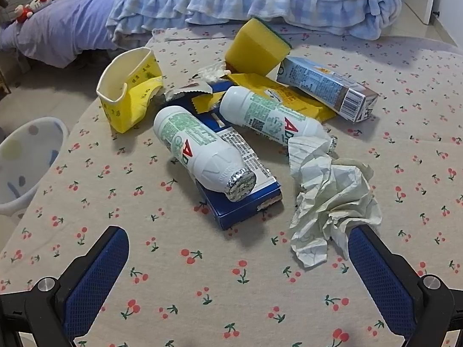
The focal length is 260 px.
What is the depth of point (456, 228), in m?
0.18
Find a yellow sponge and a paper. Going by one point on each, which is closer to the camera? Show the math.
Yellow sponge: pixel (255, 50), depth ≈ 28.2 cm
Paper: pixel (336, 200), depth ≈ 18.1 cm
Comparison: 18.1 < 28.2
Answer: paper
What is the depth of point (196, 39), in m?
0.48
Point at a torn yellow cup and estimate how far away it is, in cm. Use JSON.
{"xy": [132, 79], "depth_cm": 32.6}
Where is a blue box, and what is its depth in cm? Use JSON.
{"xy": [227, 213], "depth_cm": 19.5}
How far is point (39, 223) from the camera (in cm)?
21.4
